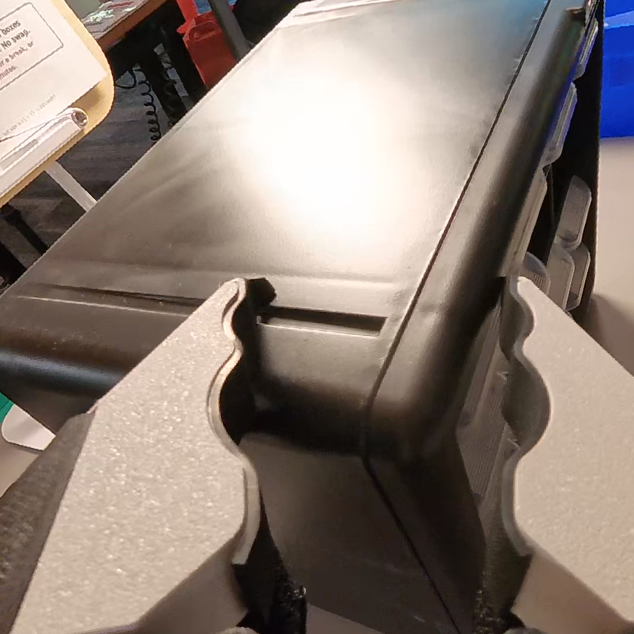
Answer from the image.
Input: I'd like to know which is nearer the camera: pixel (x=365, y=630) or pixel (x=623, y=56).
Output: Pixel (x=365, y=630)
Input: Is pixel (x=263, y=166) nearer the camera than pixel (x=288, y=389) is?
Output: No
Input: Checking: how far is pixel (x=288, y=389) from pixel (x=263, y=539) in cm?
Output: 5.6 cm
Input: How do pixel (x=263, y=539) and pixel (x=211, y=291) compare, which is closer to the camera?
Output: Pixel (x=263, y=539)
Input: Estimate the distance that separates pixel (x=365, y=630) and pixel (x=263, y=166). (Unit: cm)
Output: 23.6 cm
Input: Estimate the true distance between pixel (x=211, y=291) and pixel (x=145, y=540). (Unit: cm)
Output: 9.8 cm
